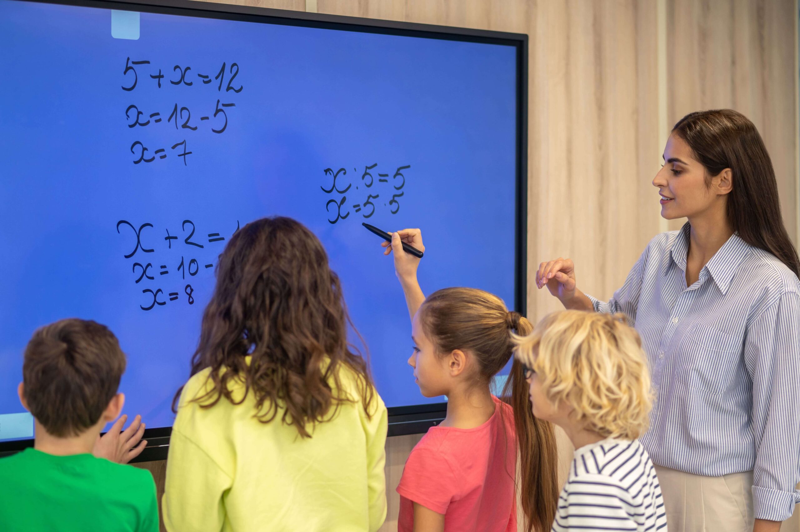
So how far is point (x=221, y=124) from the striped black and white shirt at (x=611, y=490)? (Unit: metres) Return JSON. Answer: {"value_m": 1.688}
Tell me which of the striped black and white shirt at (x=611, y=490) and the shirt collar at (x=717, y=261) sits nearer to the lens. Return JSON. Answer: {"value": "striped black and white shirt"}
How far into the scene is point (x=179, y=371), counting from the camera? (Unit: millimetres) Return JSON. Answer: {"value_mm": 3033}
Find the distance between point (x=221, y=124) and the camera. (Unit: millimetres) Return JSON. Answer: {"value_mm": 3078}
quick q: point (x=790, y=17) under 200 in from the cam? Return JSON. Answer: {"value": true}
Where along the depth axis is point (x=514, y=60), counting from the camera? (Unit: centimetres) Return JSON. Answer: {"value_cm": 347.6}
